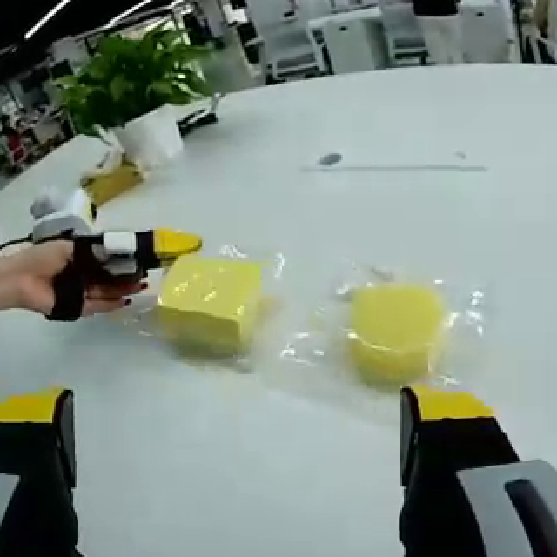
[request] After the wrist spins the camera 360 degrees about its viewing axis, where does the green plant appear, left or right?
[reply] left
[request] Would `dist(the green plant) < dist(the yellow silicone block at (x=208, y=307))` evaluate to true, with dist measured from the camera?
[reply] no
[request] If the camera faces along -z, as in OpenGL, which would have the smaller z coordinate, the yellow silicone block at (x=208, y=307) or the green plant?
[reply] the green plant
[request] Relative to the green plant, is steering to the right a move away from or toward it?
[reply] away from
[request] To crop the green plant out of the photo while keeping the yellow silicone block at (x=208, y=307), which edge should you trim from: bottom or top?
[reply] top
